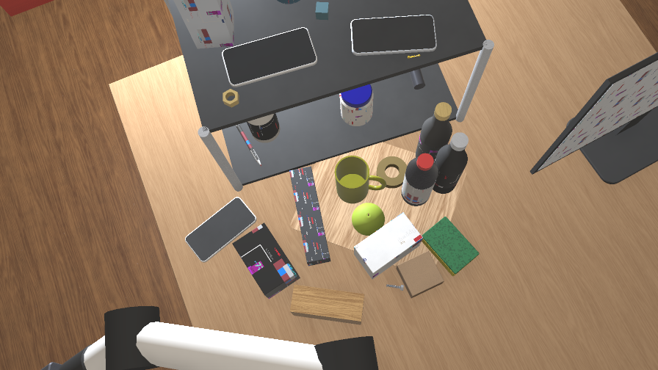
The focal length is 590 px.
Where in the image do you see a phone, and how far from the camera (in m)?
[393,35], 1.034 m

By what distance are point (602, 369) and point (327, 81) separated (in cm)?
77.0

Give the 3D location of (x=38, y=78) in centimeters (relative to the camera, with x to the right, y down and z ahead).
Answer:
(-120.3, -44.3, 242.9)

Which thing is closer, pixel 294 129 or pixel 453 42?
pixel 453 42

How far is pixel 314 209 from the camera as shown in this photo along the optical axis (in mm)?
1230

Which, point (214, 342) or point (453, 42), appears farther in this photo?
point (453, 42)

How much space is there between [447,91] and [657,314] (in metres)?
0.63

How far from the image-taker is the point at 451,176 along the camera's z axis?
1157mm

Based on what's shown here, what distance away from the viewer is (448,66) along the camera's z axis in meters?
1.36

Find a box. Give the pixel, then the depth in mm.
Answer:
[309,216], 1226 mm

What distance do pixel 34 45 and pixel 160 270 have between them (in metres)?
1.15

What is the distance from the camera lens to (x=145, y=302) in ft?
6.95

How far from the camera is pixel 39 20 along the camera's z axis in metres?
2.52

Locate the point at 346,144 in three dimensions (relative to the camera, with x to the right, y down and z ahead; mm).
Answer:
(40, -90, 1302)

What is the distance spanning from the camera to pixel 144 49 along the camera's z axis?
244.8 centimetres

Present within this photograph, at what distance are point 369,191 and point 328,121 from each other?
18.7cm

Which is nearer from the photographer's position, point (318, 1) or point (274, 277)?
point (318, 1)

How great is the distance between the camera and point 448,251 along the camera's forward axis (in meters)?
1.19

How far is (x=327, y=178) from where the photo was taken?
1.29m
